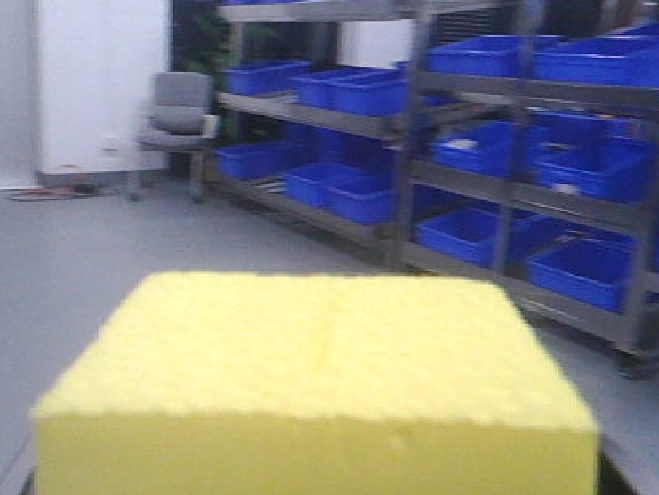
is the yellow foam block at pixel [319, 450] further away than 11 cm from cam no
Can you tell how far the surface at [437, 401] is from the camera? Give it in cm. Close to 7.3 cm.
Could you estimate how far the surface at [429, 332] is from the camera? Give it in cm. About 8.9 cm from the camera.
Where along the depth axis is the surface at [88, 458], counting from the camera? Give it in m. I'd estimate 0.072 m.
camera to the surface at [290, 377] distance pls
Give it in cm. 7.7 cm.
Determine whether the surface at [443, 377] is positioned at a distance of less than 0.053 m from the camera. no
